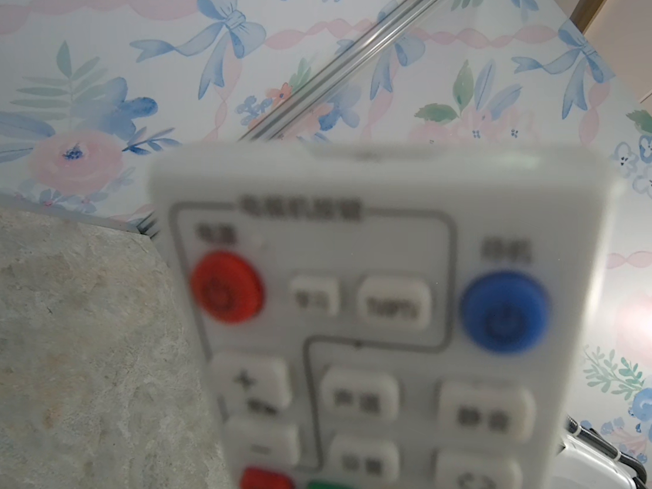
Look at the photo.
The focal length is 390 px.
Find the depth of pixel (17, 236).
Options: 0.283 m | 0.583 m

0.583 m

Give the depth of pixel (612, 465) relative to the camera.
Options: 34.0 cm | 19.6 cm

34.0 cm

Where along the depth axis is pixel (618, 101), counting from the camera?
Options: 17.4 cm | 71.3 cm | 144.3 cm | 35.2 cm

71.3 cm

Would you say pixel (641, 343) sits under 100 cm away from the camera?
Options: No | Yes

Yes

